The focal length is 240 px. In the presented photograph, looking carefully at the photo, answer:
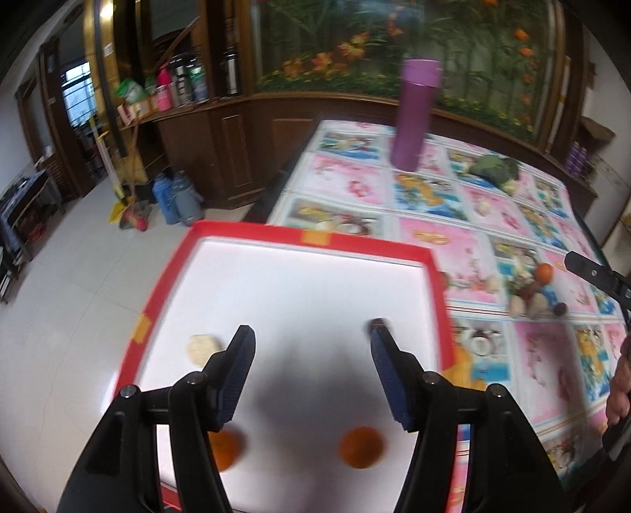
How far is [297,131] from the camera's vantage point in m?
1.219

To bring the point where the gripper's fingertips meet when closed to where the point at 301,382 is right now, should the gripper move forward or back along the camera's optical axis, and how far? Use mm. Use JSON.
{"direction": "forward", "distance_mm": 40}

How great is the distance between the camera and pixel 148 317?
0.176 metres

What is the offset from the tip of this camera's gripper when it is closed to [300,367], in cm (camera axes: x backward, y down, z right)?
(-4.9, 4.4, -0.9)

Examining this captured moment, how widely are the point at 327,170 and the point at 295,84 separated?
1051mm

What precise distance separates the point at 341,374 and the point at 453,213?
11.82 inches

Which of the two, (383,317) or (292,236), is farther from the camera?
(292,236)

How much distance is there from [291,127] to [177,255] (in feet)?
4.106

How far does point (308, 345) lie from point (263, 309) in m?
0.052

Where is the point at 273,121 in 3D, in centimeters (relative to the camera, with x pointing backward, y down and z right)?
(-119.1, -82.2, -22.4)

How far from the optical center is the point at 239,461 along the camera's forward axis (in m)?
0.127

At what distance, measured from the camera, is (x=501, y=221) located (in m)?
0.323

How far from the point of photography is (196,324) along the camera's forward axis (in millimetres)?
196

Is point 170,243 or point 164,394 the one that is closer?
point 164,394

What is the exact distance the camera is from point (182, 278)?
226mm

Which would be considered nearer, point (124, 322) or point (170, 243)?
point (124, 322)

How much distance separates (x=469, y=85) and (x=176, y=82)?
1771 millimetres

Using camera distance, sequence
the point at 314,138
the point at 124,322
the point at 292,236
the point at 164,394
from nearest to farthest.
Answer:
the point at 164,394 → the point at 292,236 → the point at 314,138 → the point at 124,322

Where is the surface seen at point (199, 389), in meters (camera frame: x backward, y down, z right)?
(-0.067, 0.041, -0.038)

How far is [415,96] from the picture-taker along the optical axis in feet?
0.986

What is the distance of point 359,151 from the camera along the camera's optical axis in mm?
455

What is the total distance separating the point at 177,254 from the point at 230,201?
4.660ft

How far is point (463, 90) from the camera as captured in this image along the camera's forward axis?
86.8cm

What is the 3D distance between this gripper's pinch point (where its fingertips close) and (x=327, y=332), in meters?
0.074

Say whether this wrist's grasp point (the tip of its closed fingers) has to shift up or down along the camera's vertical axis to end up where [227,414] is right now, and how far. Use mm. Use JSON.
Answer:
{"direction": "down", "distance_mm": 18}

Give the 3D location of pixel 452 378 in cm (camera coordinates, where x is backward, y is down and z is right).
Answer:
(-15.2, 8.7, 10.9)

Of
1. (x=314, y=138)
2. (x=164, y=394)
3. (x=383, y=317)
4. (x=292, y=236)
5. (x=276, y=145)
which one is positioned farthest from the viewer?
(x=276, y=145)
